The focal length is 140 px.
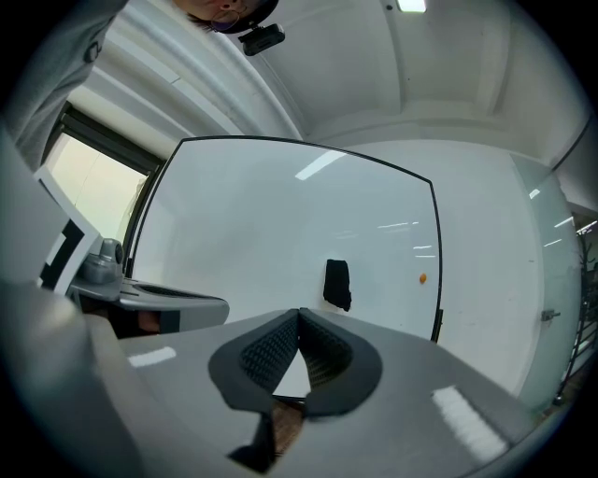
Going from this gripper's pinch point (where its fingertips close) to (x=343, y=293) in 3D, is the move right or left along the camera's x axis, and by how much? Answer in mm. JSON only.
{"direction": "right", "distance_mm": 119}

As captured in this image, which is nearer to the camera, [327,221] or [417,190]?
[327,221]

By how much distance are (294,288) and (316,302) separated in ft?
0.236

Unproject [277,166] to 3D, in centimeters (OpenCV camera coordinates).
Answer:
(-7.9, -24.8, 46.9)

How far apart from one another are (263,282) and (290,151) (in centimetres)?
47.0

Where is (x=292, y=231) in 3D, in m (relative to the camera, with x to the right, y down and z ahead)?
(-0.022, -0.015, 0.419)

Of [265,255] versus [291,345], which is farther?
[265,255]

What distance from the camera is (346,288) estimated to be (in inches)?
13.61

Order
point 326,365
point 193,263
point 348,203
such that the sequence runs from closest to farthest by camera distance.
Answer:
point 326,365 < point 193,263 < point 348,203

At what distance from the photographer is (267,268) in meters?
0.386

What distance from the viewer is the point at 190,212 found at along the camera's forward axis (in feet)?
1.312

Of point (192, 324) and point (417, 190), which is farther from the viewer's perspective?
point (417, 190)

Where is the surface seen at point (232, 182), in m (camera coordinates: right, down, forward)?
(-0.232, -0.184, 0.438)

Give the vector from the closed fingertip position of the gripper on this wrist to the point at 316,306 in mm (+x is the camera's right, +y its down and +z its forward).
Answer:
(52, 146, 266)

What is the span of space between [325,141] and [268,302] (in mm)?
1957

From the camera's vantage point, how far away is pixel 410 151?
3.524 feet

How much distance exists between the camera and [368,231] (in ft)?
1.455

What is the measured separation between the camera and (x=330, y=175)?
48.1cm

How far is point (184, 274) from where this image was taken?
1.165 ft

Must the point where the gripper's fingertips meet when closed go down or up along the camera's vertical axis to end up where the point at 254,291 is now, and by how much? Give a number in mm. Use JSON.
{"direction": "down", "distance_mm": 102}

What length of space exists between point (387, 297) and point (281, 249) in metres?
0.373

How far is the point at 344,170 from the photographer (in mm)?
494

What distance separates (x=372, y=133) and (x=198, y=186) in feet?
6.240

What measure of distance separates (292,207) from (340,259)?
0.216 meters

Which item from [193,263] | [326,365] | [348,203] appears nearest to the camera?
[326,365]

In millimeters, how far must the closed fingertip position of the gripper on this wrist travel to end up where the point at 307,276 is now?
293

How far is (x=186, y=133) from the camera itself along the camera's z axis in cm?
60.5
